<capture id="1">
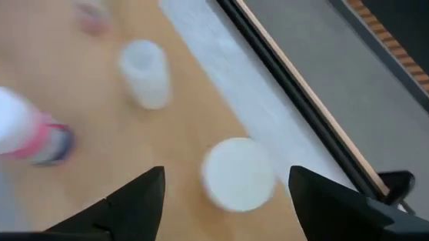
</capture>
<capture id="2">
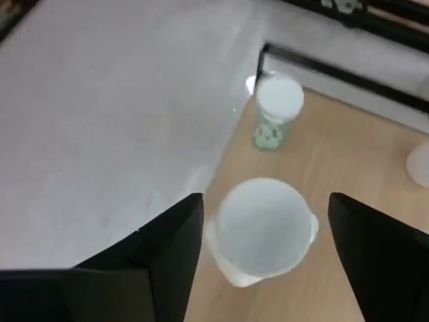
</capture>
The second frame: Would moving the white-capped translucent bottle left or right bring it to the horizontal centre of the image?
Left.
